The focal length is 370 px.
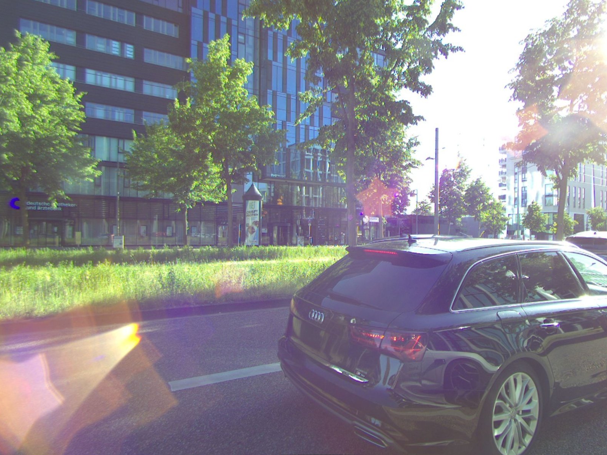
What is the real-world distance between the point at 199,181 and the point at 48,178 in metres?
10.3

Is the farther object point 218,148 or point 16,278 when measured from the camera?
point 218,148

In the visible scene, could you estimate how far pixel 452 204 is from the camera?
1655 inches

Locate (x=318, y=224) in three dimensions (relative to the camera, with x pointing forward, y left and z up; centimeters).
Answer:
(5051, -202, 33)

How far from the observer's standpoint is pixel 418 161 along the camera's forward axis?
2392 cm

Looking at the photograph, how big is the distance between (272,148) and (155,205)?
2525cm

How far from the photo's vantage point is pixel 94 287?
721cm

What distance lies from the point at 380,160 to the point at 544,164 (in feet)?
31.8

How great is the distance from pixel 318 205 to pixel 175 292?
44541 mm

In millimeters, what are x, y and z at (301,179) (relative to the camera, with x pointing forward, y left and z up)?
(48445, 203, 6004)

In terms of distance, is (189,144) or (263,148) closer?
(189,144)

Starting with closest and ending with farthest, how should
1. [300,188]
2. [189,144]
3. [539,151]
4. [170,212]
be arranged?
[539,151] → [189,144] → [170,212] → [300,188]

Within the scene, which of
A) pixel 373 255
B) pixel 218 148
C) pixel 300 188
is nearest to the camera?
pixel 373 255

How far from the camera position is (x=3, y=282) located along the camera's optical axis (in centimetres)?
696

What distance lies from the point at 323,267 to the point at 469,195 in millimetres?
28072

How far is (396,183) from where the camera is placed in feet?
75.9

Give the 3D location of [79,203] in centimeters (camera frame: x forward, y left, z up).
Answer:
(3823, 2209, 225)

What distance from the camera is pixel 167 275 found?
22.8 feet

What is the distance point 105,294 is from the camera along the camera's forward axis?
676 cm

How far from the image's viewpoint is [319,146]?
947cm

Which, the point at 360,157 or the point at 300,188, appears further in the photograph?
the point at 300,188

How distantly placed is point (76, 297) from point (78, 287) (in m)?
0.87

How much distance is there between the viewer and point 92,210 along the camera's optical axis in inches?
1537
